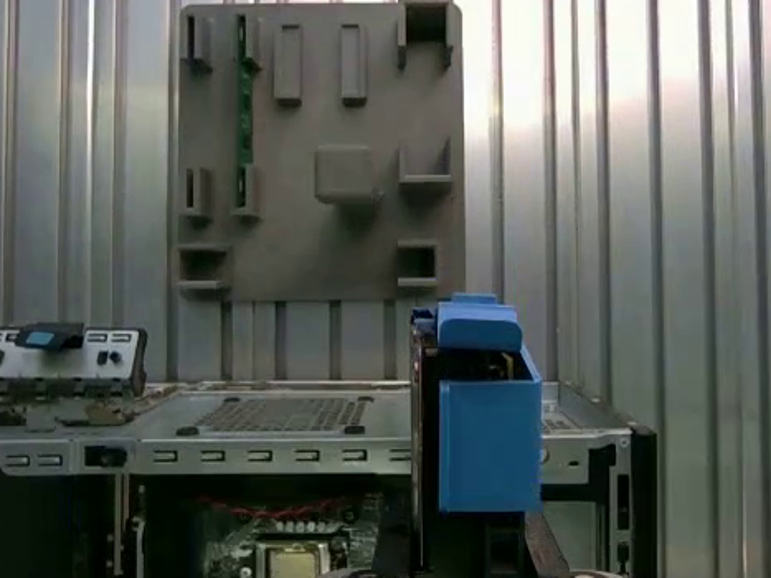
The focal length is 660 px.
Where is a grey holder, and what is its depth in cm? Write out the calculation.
Location: (322, 113)
Edges: (320, 5), (320, 299)
Apparent size = 299 − 5 = 294 px
Physical size ≈ 21.3 cm
Depth = focal length × physical size / apparent size = 660 × 21.3 / 294 = 47.8 cm
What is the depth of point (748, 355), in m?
0.485
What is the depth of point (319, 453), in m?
0.303
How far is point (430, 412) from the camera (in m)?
0.130
